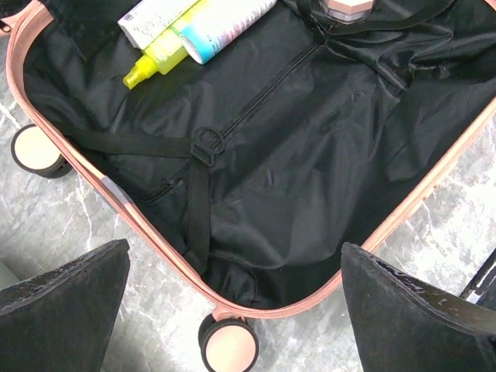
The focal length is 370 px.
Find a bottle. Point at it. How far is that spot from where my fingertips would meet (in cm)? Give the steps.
Where the fingertips would meet: at (232, 249), depth: about 14.9 cm
Bottle: at (164, 53), depth: about 44.3 cm
Forward = object depth - fingertip depth = 44.3 - 14.9 = 29.4 cm
Right of the fingertips: about -9.4 cm
Down from the fingertips: about -20.1 cm
Total distance = sqrt(forward^2 + right^2 + down^2) = sqrt(29.4^2 + (-9.4)^2 + (-20.1)^2) = 36.8 cm
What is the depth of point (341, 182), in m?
0.40
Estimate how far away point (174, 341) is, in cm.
39.2
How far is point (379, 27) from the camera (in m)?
0.43
